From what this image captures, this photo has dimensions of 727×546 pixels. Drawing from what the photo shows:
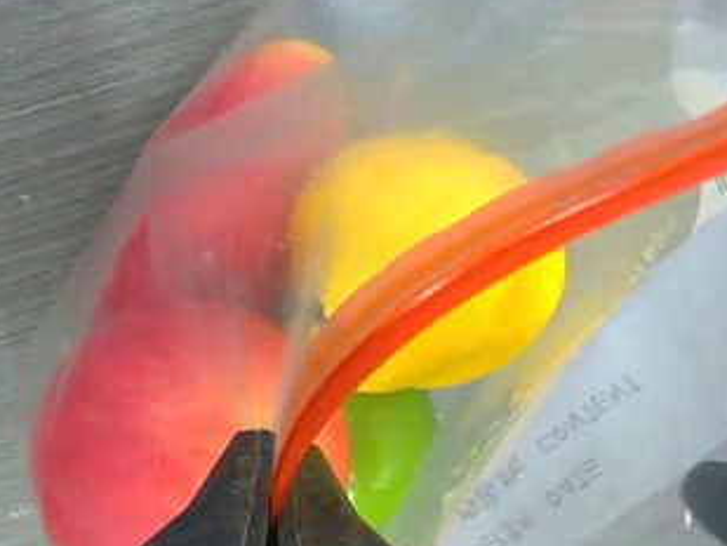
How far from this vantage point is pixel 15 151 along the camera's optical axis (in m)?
0.31

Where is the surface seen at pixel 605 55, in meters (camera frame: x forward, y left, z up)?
(0.362, -0.090, 0.081)

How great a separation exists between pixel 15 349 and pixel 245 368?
0.475 feet

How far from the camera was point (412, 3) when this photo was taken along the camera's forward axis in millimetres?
341

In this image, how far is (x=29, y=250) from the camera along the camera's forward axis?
31.7cm

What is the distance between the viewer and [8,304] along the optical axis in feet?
1.04

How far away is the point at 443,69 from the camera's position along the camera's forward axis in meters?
0.34

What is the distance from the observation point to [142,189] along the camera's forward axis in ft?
1.02

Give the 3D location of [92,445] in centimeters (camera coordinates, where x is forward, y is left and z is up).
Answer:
(20.0, 6.0, -3.9)

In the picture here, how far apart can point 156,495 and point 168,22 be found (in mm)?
191

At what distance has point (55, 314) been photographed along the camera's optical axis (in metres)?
0.32

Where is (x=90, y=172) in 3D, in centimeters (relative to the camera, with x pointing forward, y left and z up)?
(32.2, 9.6, 3.5)

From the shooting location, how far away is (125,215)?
31.2 cm

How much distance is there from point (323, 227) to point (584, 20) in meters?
0.17

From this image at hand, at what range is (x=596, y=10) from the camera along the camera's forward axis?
1.193 ft
